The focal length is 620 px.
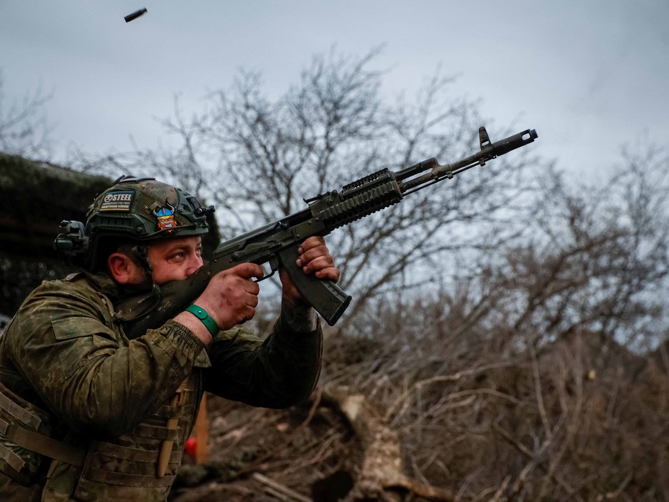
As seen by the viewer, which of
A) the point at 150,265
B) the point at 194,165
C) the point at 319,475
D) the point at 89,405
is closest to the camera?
the point at 89,405

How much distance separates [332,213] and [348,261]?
6049 millimetres

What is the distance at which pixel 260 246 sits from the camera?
9.34ft

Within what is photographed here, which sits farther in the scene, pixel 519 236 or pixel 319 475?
pixel 519 236

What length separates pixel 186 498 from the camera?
647 cm

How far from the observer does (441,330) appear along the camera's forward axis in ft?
33.8

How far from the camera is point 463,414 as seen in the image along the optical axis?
7899mm

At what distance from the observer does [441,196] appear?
29.2ft

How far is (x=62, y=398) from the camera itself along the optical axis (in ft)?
7.21

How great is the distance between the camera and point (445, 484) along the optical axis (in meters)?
8.41

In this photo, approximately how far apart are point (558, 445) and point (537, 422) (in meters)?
0.88

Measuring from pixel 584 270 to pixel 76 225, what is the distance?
1249 cm

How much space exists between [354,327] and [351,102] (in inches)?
143

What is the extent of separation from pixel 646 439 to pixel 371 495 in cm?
537

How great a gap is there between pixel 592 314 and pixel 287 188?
27.4 ft

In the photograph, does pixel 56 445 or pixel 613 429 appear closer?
pixel 56 445

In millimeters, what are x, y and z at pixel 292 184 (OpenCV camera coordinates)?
(-583, -921, 8618)

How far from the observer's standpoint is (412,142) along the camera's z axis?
29.0 ft

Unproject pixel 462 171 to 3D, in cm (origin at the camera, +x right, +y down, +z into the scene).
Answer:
(56, -35, 273)

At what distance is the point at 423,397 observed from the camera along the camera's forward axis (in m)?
9.04

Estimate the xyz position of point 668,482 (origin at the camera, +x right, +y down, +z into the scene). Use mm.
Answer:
(4654, 3229, 8693)

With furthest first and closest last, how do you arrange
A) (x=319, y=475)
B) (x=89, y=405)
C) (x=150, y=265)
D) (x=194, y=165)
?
(x=194, y=165) > (x=319, y=475) > (x=150, y=265) > (x=89, y=405)
